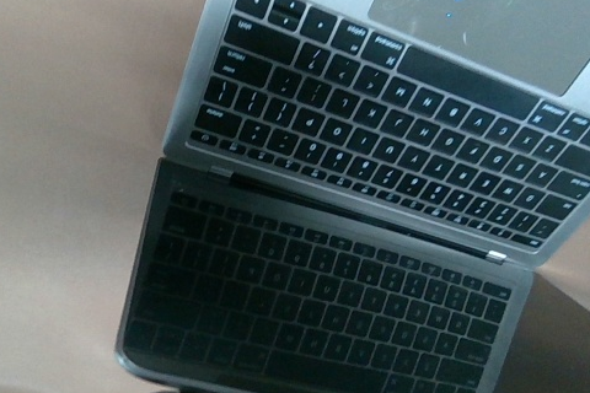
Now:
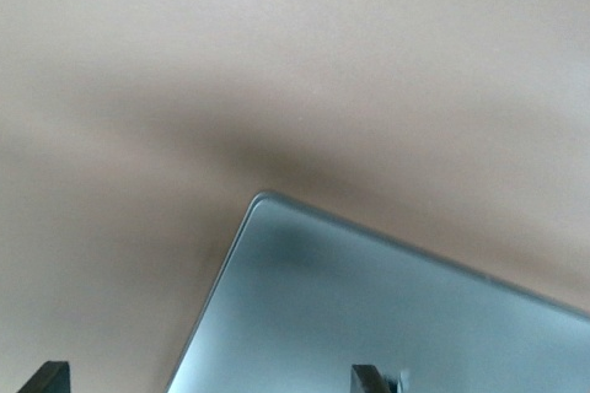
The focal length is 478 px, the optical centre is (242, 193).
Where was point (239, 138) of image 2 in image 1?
out of view
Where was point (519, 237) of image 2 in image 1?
out of view
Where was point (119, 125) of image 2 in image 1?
out of view
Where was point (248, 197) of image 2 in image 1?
out of view
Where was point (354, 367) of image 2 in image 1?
on the gripper
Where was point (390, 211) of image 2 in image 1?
out of view
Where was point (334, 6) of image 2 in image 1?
out of view
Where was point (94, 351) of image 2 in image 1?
[79, 49]
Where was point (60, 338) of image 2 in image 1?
[35, 30]
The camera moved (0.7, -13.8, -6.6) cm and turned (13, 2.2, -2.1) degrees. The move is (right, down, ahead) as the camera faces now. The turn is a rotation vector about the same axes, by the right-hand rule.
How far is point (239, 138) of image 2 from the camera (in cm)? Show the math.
Match in image 1: out of view, so can't triangulate
Depth ≈ 29.4 cm
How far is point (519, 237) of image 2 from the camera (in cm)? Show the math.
Match in image 1: out of view, so can't triangulate
Depth ≈ 32.6 cm
